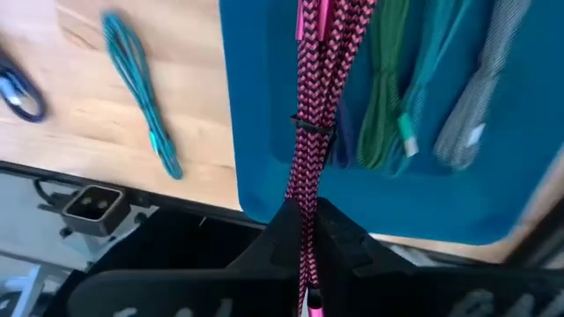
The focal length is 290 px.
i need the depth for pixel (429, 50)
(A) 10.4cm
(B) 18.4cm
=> (B) 18.4cm
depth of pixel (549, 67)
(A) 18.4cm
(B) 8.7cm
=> (A) 18.4cm
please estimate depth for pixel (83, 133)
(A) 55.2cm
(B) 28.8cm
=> (B) 28.8cm
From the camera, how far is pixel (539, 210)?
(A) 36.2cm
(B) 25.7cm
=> (B) 25.7cm
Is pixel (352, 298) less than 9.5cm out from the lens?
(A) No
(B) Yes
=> (B) Yes
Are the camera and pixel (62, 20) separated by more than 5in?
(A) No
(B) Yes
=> (B) Yes
